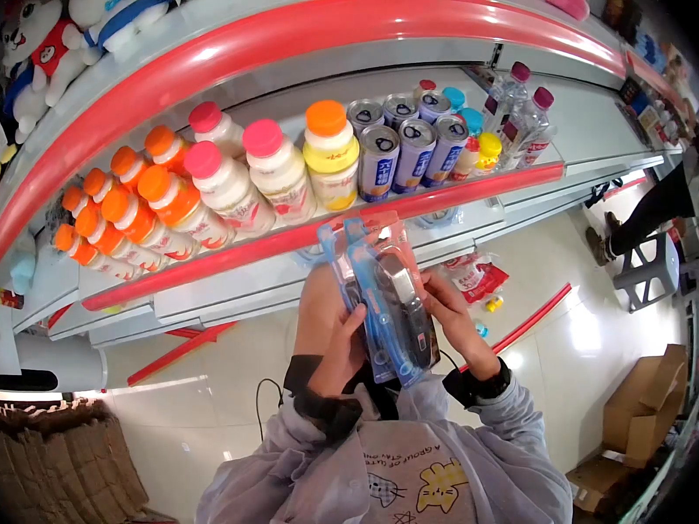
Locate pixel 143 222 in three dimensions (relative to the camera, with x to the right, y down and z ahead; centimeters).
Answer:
(-26.2, -4.9, 26.8)

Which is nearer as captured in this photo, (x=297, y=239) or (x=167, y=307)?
(x=297, y=239)

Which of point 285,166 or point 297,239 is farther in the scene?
point 297,239

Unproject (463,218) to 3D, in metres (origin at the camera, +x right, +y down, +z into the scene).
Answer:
(0.348, -0.129, 0.760)

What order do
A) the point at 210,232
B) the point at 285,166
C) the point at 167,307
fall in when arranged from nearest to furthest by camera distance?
the point at 285,166
the point at 210,232
the point at 167,307

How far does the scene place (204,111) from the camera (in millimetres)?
246

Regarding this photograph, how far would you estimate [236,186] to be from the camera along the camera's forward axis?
28.0 cm

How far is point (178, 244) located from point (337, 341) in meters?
0.278

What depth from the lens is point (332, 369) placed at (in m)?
0.334

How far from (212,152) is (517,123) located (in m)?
0.429

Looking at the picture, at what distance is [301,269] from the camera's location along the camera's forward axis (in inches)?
29.55

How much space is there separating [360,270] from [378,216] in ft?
0.313

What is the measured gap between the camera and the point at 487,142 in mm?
360

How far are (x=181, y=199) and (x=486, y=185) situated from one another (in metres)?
0.515

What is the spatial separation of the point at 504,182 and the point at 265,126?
0.473m

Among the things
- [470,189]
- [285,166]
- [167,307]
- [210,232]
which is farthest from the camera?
[167,307]

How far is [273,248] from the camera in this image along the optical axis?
49.4 cm

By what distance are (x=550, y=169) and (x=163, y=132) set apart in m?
0.715

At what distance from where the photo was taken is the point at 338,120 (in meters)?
0.239

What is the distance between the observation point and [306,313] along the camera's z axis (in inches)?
23.45

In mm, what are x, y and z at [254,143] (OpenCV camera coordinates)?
(-91, -115, 232)

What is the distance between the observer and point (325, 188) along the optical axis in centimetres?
33.9

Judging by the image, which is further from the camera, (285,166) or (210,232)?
(210,232)
